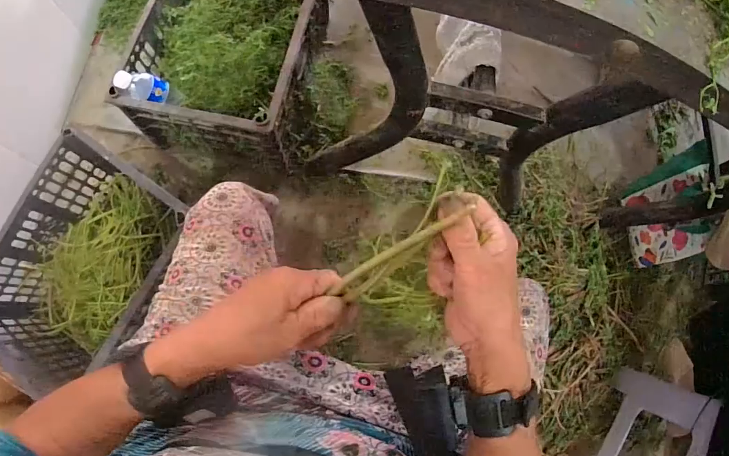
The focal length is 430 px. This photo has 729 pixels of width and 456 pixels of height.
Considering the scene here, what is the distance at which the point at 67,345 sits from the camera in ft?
2.557

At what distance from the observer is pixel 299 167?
0.953m

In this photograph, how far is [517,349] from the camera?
0.914 ft

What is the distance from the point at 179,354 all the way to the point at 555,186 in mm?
976

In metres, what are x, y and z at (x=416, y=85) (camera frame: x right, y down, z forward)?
(0.072, -0.176, 0.514)

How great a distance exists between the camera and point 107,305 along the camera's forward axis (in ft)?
2.351

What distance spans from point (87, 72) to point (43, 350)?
2.520 feet

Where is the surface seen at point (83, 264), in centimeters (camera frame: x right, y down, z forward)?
(-53.3, 8.0, 68.4)

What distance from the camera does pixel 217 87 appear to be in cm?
74.8

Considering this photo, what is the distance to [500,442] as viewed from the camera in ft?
0.915

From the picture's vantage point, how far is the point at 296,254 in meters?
0.962

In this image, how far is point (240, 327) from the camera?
25.8 centimetres

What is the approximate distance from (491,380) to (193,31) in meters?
0.834

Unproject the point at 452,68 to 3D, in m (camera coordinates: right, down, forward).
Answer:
(0.152, -0.246, 0.634)

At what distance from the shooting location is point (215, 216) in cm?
45.7
